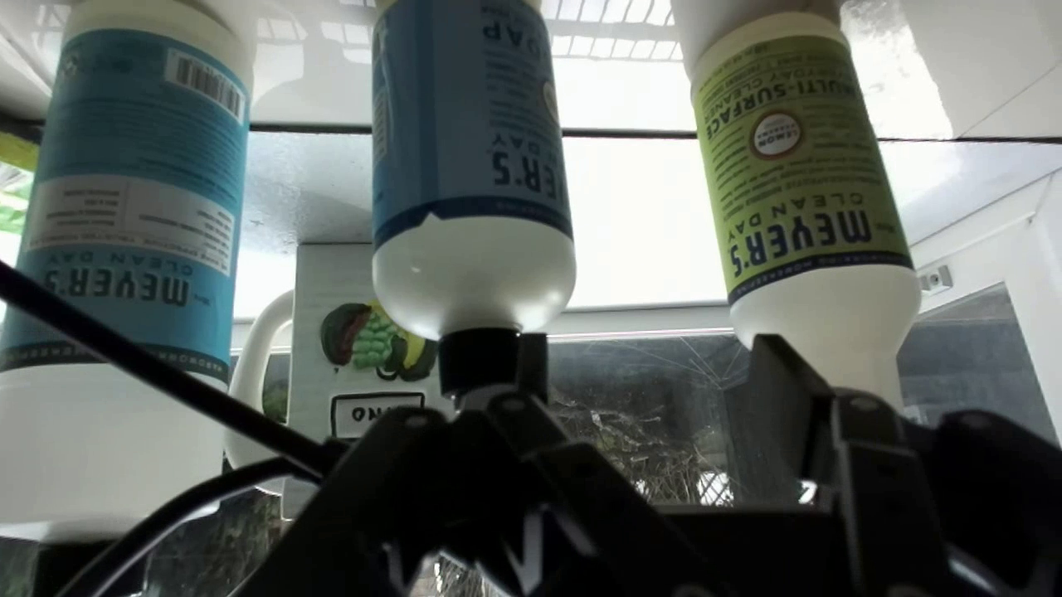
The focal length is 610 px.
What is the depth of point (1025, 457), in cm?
10.5
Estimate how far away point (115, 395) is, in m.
0.169
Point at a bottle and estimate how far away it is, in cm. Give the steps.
Location: (474, 258)
Endpoints: (373, 196), (567, 196)
Apparent span = 567 − 373 = 194 px
Physical span ≈ 6.1 cm
Distance = focal length × physical span / apparent span = 610 × 6.1 / 194 = 19.2 cm
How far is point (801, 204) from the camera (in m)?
0.219
